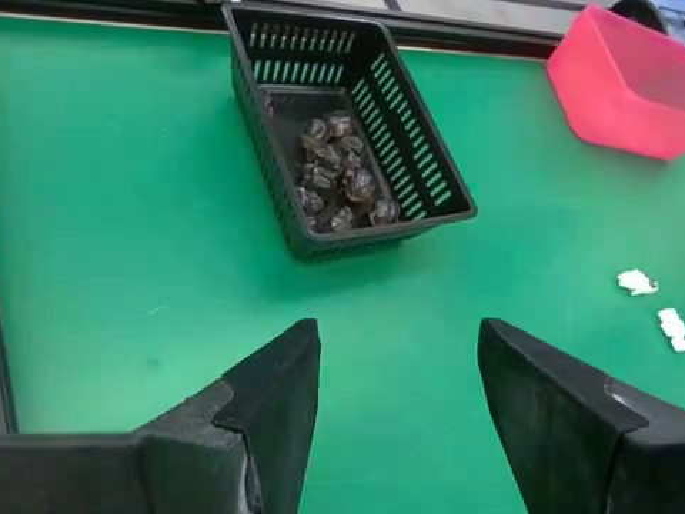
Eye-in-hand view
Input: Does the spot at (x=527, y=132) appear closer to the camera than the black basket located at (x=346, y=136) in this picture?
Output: No.
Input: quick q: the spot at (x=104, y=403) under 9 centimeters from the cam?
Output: No.
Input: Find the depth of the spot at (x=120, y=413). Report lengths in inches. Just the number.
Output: 7.8
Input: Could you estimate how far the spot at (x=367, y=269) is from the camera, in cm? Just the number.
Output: 28.1
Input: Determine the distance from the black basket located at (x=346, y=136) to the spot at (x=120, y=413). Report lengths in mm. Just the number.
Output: 203
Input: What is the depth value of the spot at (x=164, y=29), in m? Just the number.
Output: 0.304
